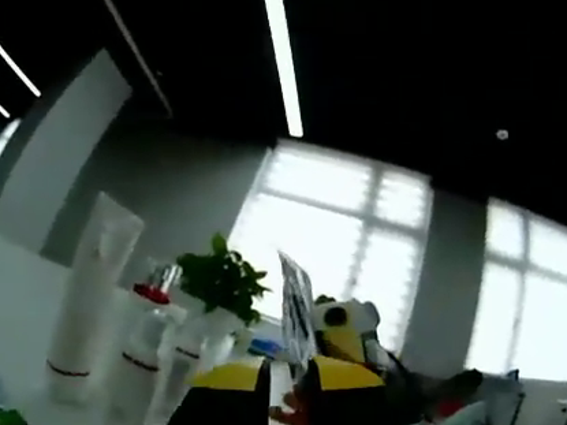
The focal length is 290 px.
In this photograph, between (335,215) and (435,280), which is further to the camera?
(335,215)

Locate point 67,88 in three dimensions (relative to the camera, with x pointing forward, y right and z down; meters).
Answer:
(2.048, -2.086, -1.243)

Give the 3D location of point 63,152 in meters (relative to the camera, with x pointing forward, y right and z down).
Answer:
(2.225, -2.172, -0.628)

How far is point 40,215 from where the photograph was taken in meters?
2.079

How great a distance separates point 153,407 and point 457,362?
8.827 feet

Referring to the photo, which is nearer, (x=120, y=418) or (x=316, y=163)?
(x=120, y=418)

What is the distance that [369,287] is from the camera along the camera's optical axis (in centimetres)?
242.0

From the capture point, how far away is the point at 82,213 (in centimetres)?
295.4

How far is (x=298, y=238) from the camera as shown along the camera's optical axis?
2.697 metres

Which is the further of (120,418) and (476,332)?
(476,332)

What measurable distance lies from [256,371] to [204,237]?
2.764 metres

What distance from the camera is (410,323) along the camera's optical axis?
7.249 ft

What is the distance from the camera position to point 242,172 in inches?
118.79

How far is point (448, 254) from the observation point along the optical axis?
2431mm

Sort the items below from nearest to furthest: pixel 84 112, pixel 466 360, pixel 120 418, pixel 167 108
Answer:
pixel 120 418, pixel 466 360, pixel 84 112, pixel 167 108

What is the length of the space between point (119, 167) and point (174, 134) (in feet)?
2.703

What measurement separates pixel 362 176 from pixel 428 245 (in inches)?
37.83

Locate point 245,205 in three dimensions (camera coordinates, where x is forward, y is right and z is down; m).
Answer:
(2.882, -0.381, -0.068)

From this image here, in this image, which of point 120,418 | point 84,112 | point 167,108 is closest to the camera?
point 120,418

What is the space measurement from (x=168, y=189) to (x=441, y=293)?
2.964 metres

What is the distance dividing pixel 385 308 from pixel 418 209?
103.7 centimetres

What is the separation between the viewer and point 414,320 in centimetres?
222.0

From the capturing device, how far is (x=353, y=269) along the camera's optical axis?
251.0cm
